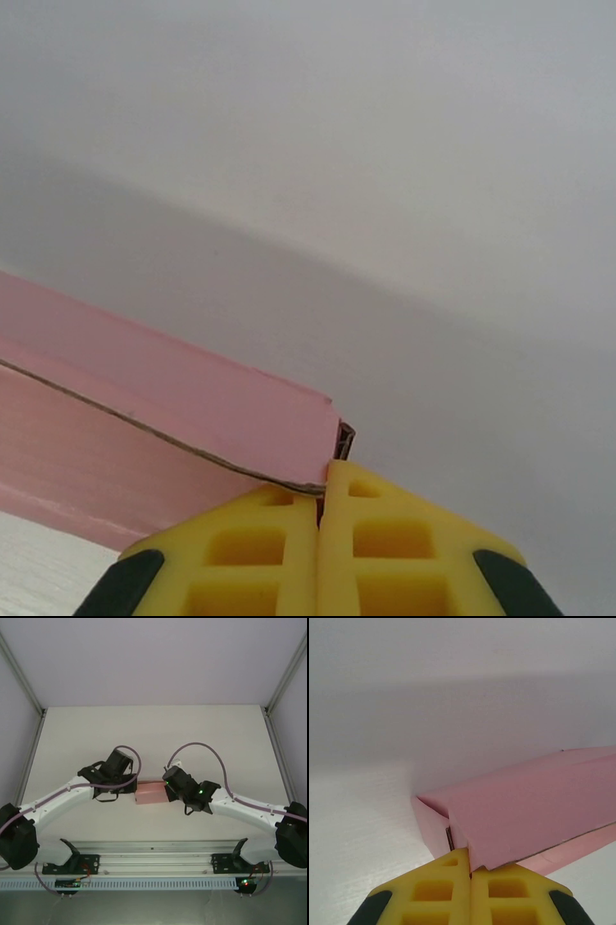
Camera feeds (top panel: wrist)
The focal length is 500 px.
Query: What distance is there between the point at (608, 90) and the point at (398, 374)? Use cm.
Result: roughly 20.1 centimeters
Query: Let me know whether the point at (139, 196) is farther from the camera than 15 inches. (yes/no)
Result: no
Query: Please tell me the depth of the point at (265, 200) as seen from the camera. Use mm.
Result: roughly 245 millimeters
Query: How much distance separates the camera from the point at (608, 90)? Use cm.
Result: roughly 27.1 centimeters
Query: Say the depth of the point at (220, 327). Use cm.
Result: roughly 22.5 centimeters
